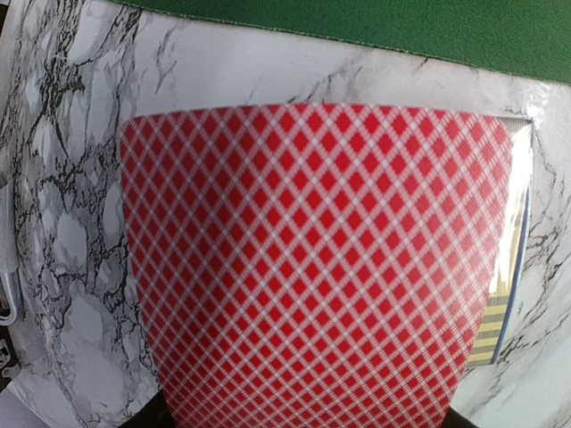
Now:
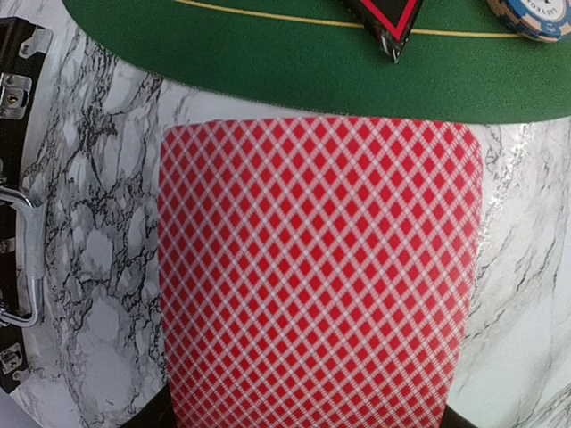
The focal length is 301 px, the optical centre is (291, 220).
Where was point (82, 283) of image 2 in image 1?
[58, 277]
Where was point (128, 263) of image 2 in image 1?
[106, 255]
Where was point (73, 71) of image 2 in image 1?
[36, 19]
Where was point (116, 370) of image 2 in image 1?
[106, 374]
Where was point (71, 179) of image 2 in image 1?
[36, 152]
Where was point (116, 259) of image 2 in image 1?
[91, 250]
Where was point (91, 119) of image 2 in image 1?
[55, 75]
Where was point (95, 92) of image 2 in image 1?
[59, 40]
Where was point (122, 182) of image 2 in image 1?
[92, 151]
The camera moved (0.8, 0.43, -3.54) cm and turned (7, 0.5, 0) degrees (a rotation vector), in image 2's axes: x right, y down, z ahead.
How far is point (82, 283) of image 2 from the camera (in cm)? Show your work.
Match in image 1: (58, 277)
Lens distortion: too large to triangulate
Depth: about 14.5 cm
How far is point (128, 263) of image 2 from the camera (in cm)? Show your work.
Match in image 1: (106, 255)
Lens distortion: too large to triangulate
Depth: about 13.5 cm
